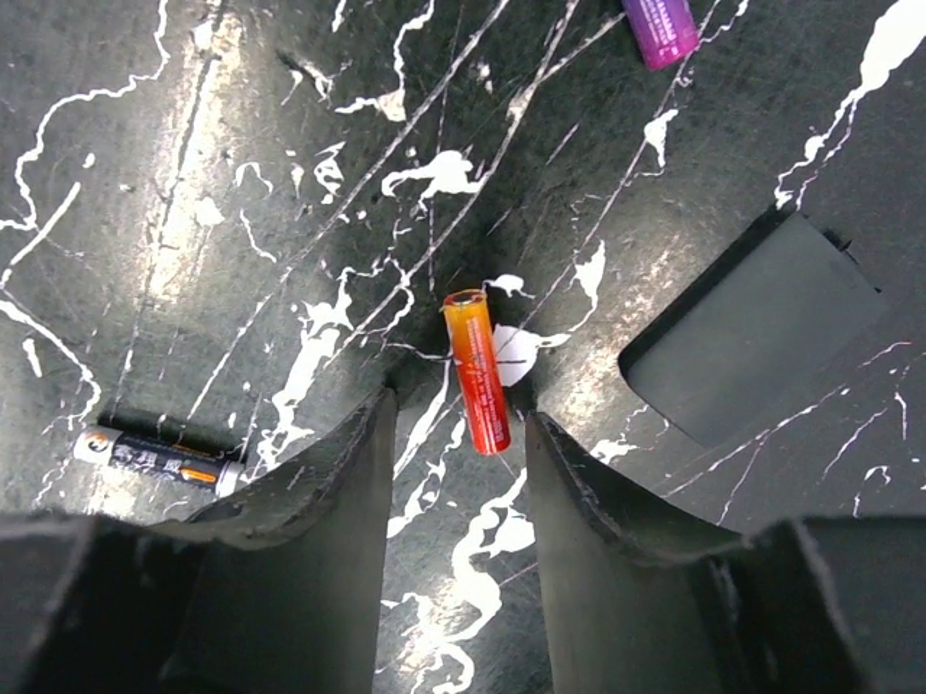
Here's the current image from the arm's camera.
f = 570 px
What's the camera depth reading for the orange-red battery at (475,372) (centimetres)? Format: JSON Answer: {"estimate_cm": 13.8}
How wide is the orange-red battery at (475,372) where the fingers would close on it (centimetres)? Format: JSON Answer: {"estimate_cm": 1.0}
So how far is the flat black rectangular plate at (754,324) from the purple battery at (659,29) (centimetres)? Format: JSON Answer: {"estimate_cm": 7.2}
